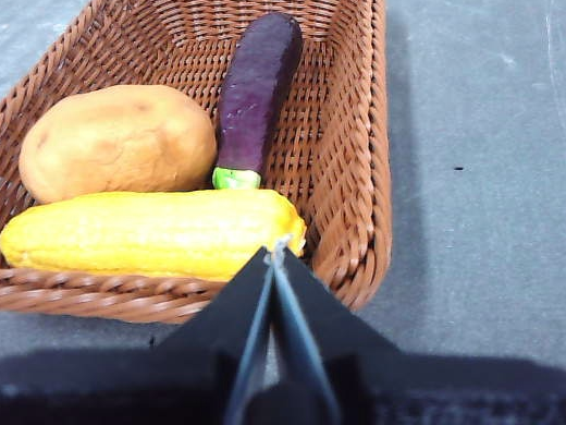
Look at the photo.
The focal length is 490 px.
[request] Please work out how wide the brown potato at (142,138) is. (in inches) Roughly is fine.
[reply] Best guess: 2in.
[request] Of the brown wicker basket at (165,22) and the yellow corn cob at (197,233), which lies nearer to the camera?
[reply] The yellow corn cob is nearer the lens.
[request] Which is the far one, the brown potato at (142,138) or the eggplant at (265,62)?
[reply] It's the eggplant.
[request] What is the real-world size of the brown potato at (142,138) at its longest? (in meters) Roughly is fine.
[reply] 0.09m end to end.
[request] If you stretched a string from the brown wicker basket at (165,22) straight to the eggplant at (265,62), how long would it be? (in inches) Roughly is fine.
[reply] Best guess: 5in.
